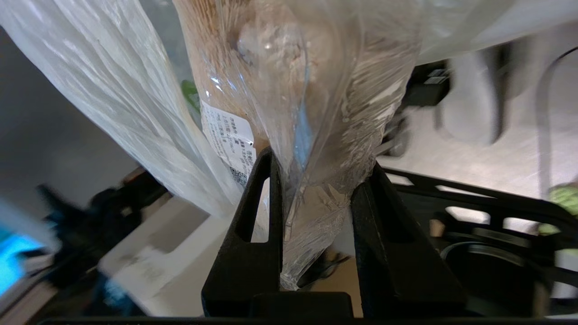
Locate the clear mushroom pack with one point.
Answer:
(311,90)

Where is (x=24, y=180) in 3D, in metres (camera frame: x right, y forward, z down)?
(-0.602, 0.657, 0.041)

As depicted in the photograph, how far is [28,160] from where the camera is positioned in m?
0.656

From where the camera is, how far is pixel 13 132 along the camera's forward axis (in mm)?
629

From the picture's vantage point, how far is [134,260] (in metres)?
0.353

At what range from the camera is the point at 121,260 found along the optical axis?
1.174 feet

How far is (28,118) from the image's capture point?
0.661m

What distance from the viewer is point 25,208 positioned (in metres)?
0.676

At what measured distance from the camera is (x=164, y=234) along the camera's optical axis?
1.223 ft

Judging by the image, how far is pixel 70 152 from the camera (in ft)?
2.363
